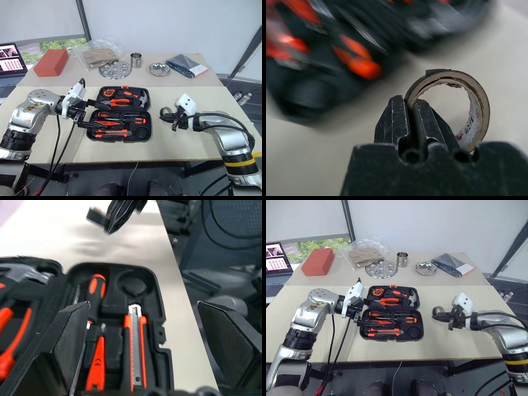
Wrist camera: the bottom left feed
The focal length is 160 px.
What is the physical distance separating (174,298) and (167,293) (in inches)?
0.59

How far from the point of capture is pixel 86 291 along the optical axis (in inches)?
9.22

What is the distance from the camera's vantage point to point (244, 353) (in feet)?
0.21

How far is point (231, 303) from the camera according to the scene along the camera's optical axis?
0.40 m

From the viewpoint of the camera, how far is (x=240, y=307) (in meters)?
0.40

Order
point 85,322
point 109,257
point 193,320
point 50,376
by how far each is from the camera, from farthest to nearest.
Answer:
point 109,257 → point 193,320 → point 85,322 → point 50,376

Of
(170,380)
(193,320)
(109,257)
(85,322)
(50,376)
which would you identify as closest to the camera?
(50,376)

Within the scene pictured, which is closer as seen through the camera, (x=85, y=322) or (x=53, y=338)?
(x=53, y=338)

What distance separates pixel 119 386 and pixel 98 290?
126mm

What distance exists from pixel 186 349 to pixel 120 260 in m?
0.20

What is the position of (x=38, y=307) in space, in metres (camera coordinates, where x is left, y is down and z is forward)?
(0.120, 0.013, 0.207)

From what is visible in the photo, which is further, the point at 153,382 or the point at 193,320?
the point at 193,320

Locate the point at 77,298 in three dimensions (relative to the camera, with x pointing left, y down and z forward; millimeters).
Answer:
(74, 1, 224)

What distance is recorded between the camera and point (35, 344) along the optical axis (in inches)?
2.38

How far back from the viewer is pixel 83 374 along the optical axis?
167 millimetres

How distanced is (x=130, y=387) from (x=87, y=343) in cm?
6.6

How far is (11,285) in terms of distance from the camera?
8.81 inches

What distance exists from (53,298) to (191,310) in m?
0.20

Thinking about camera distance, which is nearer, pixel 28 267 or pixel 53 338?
pixel 53 338

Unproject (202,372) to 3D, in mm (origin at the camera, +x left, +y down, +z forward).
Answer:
(-82, 87, 186)

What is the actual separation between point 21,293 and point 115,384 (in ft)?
0.56

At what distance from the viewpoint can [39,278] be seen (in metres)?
0.24

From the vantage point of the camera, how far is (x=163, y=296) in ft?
0.84
